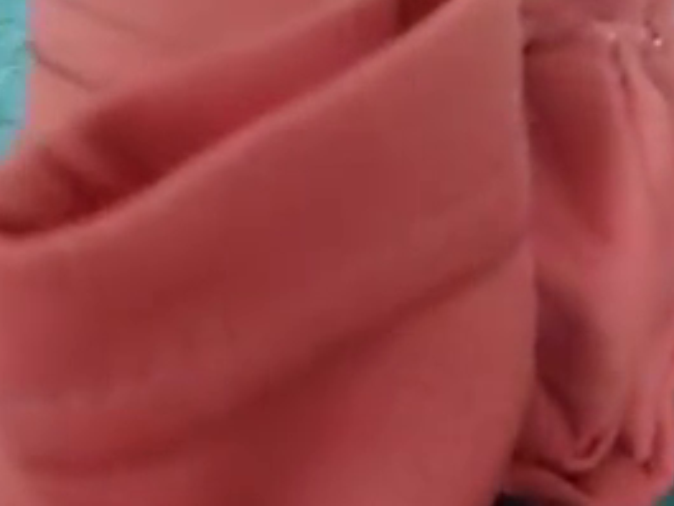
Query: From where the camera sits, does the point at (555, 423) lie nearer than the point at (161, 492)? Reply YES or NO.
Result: NO
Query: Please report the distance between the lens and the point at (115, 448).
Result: 3.4 inches
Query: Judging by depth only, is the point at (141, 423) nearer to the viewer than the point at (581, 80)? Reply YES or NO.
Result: YES
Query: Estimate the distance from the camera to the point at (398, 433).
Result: 3.6 inches
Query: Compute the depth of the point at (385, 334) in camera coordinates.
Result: 3.5 inches
